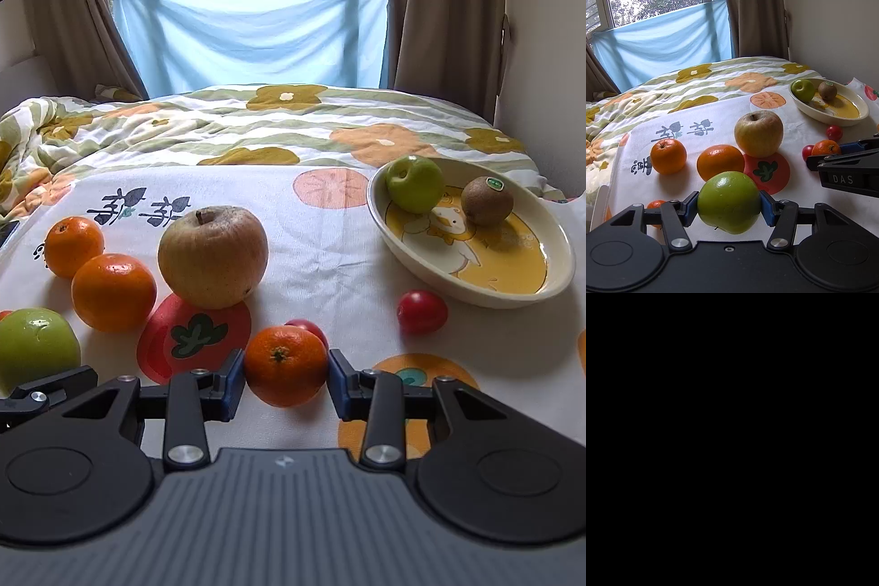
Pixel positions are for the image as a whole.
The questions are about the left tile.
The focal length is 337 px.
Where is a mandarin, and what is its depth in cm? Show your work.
Position in the image: (285, 364)
Endpoints: (286, 324), (286, 407)
Size in pixels = 407 - 324 = 83 px
Actual size: about 3.3 cm
Depth = focal length * actual size / size in pixels = 337 * 3.3 / 83 = 13.4 cm
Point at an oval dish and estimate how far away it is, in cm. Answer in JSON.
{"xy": [558, 252], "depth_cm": 22.6}
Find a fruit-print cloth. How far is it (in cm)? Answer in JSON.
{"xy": [324, 252], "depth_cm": 26.7}
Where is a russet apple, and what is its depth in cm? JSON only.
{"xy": [213, 257], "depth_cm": 19.8}
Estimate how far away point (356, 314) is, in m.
0.224
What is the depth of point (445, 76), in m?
1.145
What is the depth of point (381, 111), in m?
0.951
